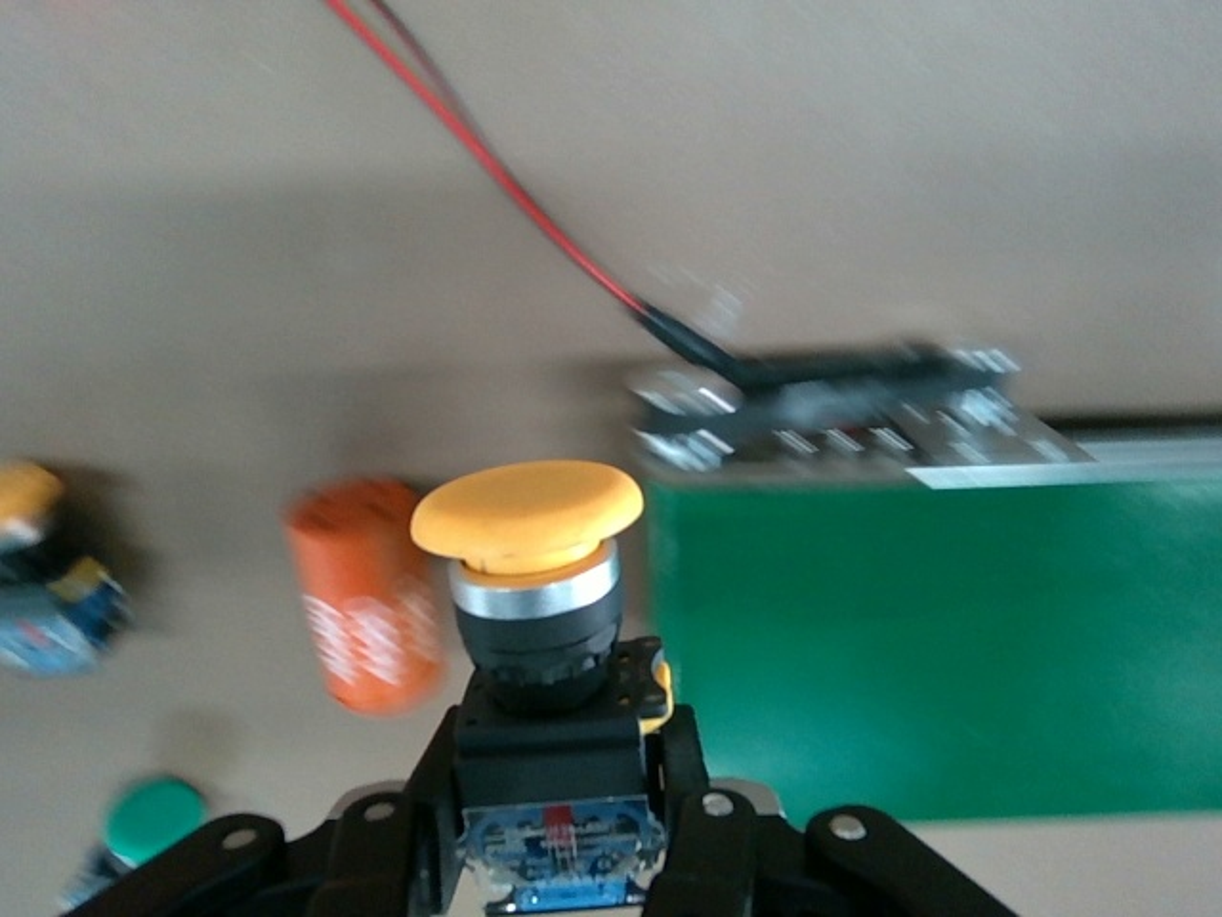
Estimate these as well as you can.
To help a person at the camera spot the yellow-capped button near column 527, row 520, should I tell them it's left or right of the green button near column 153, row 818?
Right.

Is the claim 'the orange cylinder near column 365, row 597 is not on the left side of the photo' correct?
No.

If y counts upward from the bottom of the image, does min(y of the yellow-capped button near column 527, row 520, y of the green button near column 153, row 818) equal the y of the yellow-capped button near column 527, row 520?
No.

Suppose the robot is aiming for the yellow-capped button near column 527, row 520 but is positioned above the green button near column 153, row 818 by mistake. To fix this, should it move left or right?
Right.

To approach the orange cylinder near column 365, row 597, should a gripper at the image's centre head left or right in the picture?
Left.

